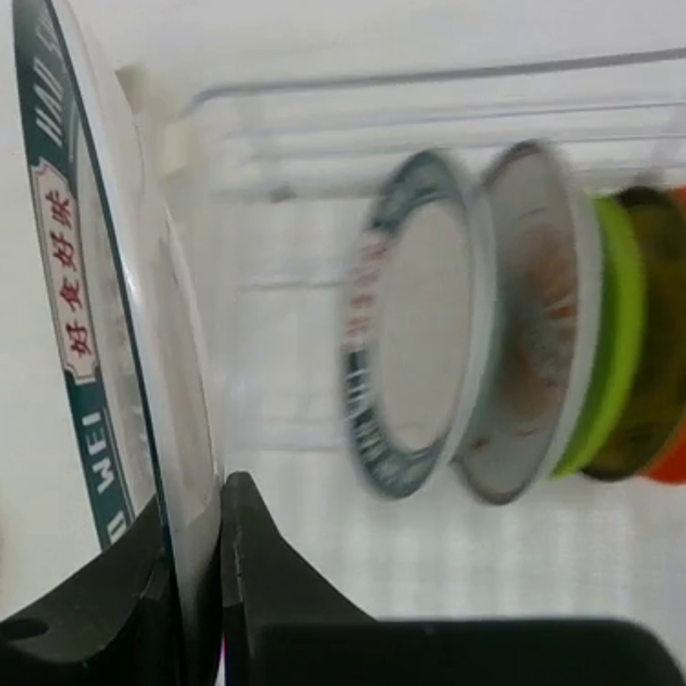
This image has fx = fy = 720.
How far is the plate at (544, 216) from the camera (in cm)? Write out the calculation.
Physical size ≈ 15.6 cm
Opposite edges: (521, 494), (550, 147)
Apparent size = √((550 - 521)² + (494 - 147)²) = 348 px
Distance = focal length × physical size / apparent size = 720 × 15.6 / 348 = 32.3 cm
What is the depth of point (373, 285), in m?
0.43
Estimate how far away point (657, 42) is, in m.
0.45
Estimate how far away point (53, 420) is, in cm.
51.9
